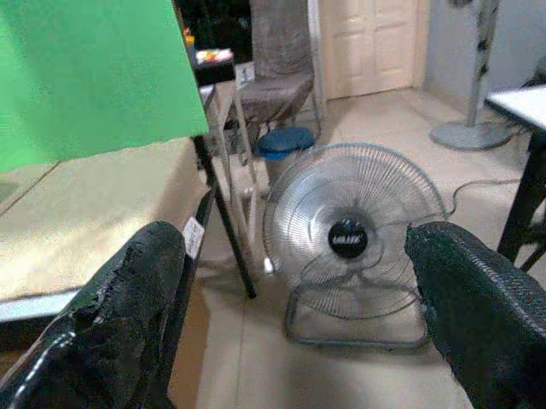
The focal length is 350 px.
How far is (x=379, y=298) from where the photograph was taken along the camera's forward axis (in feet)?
2.757

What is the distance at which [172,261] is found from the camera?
0.302 feet

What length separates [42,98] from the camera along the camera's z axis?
0.547 m

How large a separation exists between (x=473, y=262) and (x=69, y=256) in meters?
0.395

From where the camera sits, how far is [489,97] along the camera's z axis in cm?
50.0

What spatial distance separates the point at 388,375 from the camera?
2.776 ft

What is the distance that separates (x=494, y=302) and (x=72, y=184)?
1.896 ft

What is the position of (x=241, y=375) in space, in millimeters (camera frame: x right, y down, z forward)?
(-81, 461, 910)

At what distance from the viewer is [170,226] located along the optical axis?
9.8 centimetres

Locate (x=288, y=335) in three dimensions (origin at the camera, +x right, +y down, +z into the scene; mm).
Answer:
(45, 380, 974)

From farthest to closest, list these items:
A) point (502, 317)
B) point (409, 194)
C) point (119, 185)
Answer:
point (409, 194), point (119, 185), point (502, 317)

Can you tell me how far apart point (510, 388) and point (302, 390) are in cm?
90.2

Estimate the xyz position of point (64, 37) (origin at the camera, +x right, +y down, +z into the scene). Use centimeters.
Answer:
(-30.3, -23.8, 50.3)

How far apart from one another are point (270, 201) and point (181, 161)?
0.381 meters

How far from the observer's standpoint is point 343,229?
2.616ft

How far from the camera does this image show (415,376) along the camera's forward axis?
83.3 centimetres

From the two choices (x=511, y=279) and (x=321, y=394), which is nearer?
(x=511, y=279)

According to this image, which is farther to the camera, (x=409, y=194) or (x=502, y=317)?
(x=409, y=194)

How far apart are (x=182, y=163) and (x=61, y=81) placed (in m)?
0.226

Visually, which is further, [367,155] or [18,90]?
[367,155]

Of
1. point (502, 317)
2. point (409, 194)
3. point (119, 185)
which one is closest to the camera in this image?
point (502, 317)

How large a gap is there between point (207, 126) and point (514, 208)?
1.672 feet

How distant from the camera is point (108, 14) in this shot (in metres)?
0.488
